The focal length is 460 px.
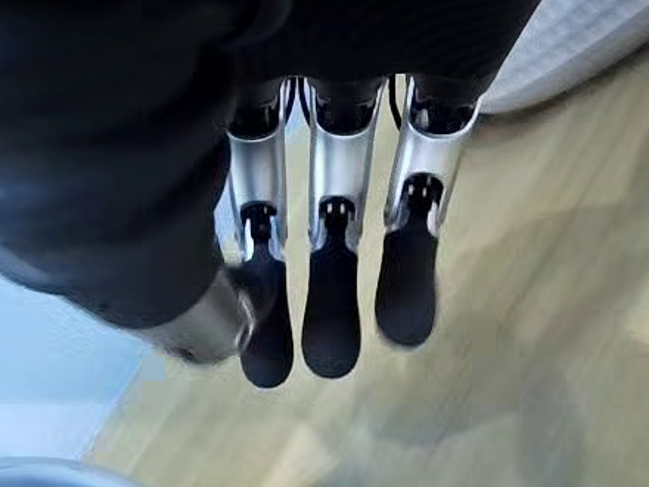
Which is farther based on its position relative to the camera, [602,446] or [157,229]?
[602,446]

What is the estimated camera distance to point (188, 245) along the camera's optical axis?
0.072 metres

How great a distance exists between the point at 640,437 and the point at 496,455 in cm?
3.6

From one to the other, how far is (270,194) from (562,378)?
100 millimetres

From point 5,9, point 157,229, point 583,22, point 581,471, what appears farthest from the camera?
point 583,22

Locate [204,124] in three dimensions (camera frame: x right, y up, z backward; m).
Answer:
(-0.015, 0.015, -0.061)

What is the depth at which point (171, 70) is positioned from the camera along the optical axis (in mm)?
54

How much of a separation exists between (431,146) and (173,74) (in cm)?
8.1

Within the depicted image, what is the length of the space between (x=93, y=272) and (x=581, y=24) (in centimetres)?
19.4

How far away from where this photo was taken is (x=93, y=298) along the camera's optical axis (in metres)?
0.070

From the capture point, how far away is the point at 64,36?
0.149ft

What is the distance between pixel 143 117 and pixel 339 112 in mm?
70

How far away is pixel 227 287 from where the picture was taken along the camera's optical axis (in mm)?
95

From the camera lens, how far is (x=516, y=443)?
0.427 ft

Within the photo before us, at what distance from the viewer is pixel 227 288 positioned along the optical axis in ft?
0.312

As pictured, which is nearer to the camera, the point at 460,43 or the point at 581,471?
the point at 460,43

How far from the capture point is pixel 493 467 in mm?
130

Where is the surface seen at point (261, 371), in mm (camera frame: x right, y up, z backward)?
(-18, -37, -129)

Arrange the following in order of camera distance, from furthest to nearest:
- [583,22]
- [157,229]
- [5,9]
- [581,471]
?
1. [583,22]
2. [581,471]
3. [157,229]
4. [5,9]

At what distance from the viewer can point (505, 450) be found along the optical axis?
0.131m

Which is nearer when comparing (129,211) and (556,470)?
(129,211)

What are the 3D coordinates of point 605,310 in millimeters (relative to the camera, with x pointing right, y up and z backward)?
(81, -20, -137)

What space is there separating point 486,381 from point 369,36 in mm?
116
